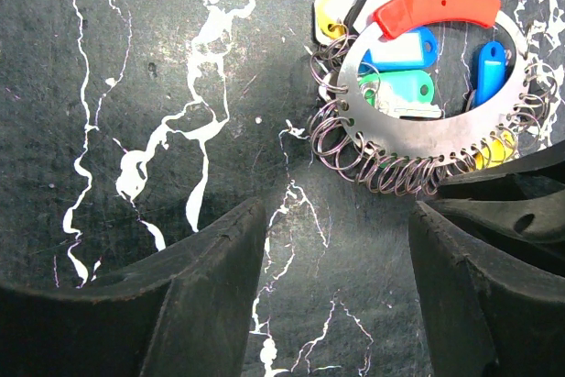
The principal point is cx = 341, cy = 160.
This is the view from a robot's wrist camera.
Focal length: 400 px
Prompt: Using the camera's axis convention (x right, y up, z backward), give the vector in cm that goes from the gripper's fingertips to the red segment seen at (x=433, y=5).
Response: 4.9, 9.6, -5.0

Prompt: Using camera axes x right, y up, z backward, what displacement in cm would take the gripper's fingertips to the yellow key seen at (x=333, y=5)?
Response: -0.1, 9.2, -4.1

